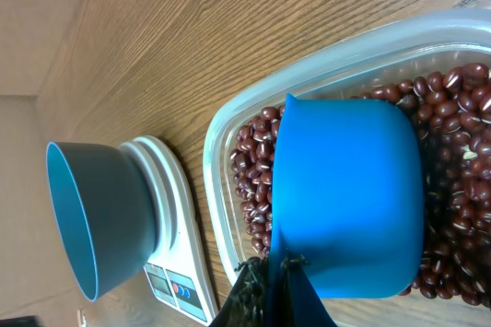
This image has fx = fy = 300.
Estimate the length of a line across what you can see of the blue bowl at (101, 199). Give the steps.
Actual span ≈ 14.1 cm
Edges: (86, 143), (123, 282)
Span in the image = sqrt((123 - 86)^2 + (282 - 143)^2) = 144 px
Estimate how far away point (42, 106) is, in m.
0.811
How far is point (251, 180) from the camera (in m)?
0.145
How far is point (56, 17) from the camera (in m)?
0.516
